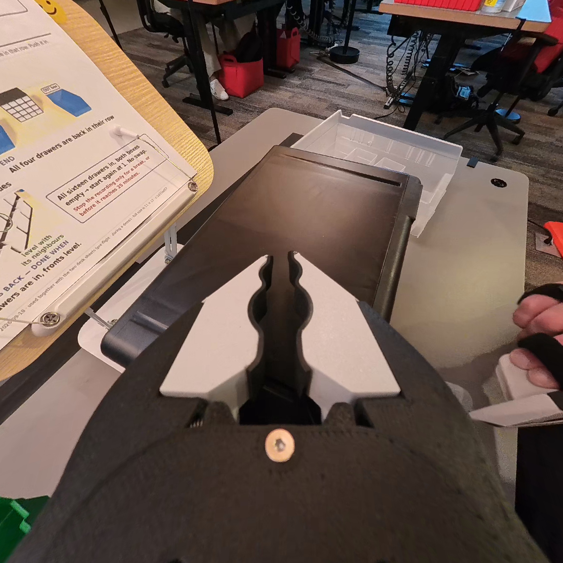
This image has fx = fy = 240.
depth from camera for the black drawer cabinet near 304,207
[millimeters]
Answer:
210 mm from the camera.
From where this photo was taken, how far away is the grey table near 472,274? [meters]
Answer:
That's 0.429 m.
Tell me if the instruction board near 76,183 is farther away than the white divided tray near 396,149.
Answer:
no
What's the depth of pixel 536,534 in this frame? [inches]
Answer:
9.9 in, roughly.
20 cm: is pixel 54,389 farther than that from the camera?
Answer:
yes
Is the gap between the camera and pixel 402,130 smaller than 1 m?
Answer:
yes
